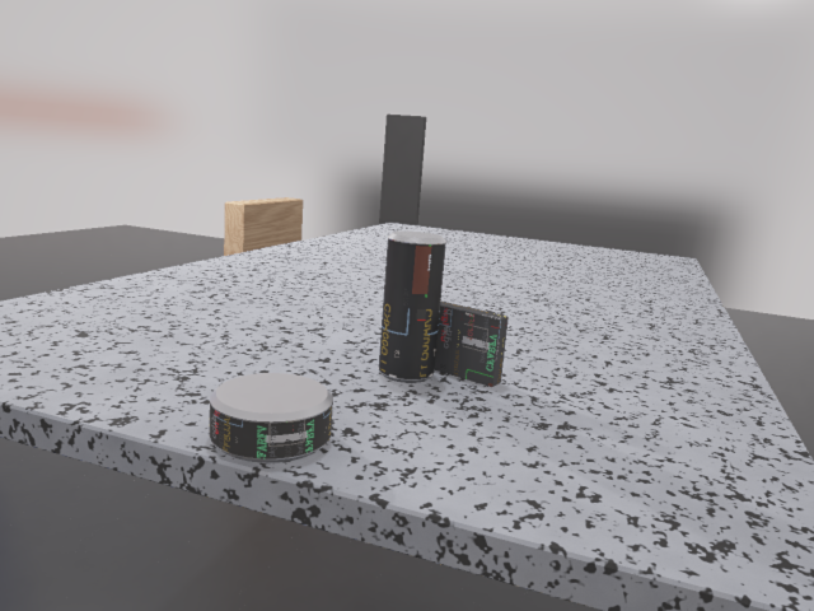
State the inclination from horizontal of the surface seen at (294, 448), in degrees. 90
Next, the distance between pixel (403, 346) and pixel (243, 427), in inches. 8
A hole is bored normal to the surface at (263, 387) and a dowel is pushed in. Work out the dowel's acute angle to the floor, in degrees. 90
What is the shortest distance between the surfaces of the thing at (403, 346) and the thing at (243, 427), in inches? 4
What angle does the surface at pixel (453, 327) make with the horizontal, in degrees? 90
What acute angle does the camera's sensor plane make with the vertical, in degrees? 13
